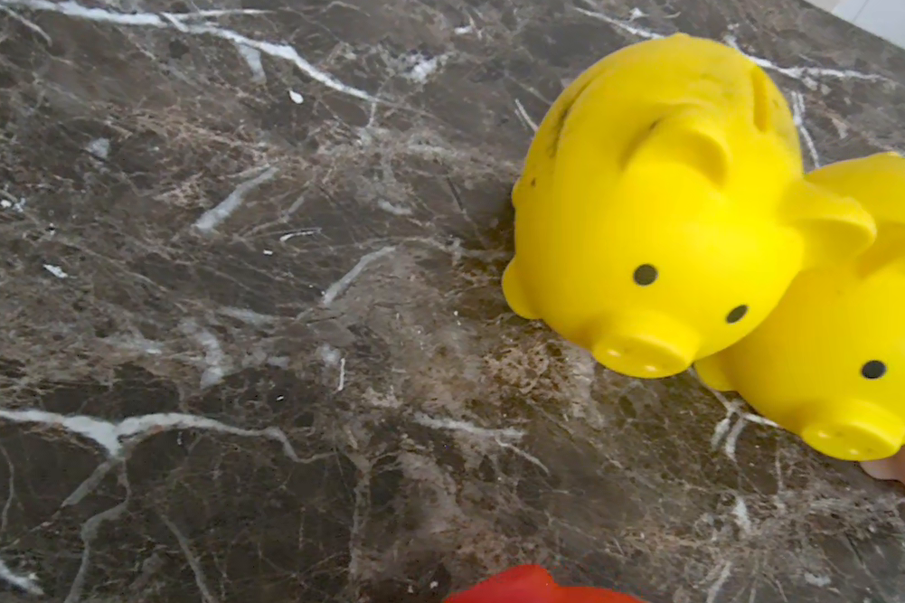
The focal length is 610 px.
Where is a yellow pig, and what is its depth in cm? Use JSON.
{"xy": [672, 216], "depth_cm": 19.0}
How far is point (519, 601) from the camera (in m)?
0.154
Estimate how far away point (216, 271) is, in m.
0.228
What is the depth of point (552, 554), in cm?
24.0
